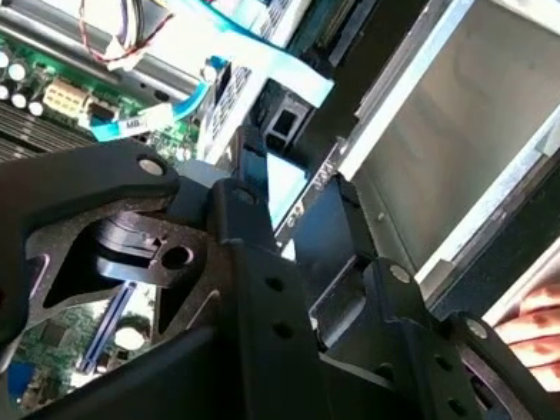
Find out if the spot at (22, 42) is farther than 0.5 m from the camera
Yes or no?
No
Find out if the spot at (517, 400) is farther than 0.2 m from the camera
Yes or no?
No
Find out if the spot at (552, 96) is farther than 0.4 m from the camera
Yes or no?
No
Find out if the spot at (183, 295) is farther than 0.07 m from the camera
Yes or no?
Yes
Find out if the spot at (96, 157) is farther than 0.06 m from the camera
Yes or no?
Yes
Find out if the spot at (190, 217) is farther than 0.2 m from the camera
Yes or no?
No
